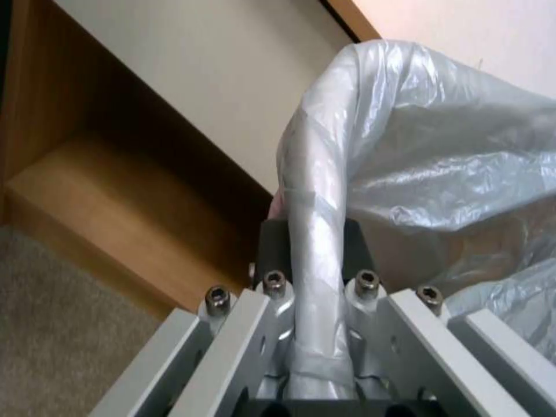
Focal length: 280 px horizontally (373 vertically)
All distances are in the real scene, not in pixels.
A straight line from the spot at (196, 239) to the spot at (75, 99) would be 24 centimeters long.
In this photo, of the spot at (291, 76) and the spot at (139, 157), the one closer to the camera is the spot at (291, 76).
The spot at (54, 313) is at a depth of 38 centimeters.
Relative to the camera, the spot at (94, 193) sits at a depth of 42 centimeters.
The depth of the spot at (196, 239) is 50 centimeters.
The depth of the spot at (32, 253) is 39 centimeters.
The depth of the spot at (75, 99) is 41 centimeters.
